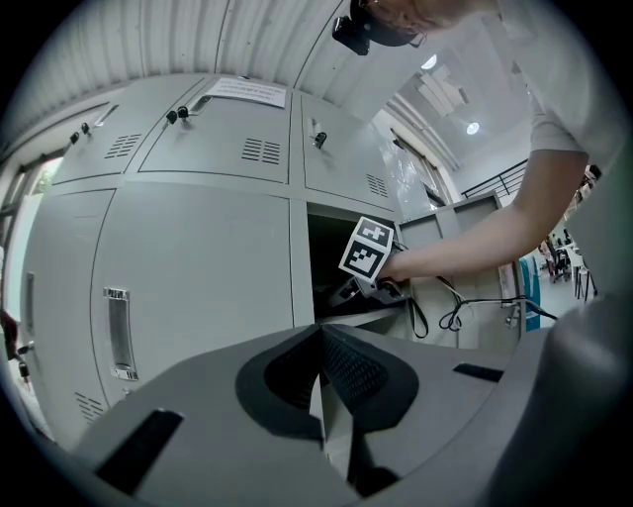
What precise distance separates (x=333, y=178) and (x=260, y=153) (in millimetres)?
150

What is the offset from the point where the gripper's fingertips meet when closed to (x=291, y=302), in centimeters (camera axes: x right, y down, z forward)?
(-4.4, 1.2, 8.1)

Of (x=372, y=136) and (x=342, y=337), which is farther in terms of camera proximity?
(x=372, y=136)

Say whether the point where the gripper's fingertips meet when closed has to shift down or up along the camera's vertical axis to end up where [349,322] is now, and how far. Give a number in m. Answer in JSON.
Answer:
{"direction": "down", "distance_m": 0.083}

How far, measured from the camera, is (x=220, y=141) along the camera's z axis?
0.198 meters

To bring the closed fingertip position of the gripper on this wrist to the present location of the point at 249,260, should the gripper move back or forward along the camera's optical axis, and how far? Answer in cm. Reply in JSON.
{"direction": "forward", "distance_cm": 6.9}

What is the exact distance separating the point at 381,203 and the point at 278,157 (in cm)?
25.6

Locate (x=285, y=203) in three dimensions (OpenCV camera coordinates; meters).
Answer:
(-0.052, -0.078, 0.225)

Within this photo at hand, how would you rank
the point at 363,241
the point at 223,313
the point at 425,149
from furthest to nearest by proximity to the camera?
the point at 425,149, the point at 363,241, the point at 223,313

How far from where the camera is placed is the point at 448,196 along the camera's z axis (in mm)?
3500

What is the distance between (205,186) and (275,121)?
23.4 centimetres

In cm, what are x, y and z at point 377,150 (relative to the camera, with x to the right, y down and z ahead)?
(20.1, -35.3, 43.2)

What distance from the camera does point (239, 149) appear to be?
21.2cm

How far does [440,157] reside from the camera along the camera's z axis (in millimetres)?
3494

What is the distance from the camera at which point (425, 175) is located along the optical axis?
3.156 meters

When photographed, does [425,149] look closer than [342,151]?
No

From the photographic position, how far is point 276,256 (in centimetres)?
19.7

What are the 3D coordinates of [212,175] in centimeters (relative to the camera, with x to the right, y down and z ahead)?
(-15.8, -11.6, 18.1)

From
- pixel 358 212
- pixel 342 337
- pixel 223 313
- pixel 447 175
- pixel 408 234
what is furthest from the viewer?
pixel 447 175

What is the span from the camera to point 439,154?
342.4 cm

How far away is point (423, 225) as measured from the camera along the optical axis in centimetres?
30.9

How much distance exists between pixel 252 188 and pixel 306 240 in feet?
0.375

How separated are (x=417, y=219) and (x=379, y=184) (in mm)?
137

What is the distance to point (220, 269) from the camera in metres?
0.159

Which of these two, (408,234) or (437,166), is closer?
(408,234)

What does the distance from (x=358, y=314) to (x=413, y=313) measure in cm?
13.3

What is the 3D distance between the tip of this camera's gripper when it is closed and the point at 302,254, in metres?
0.122
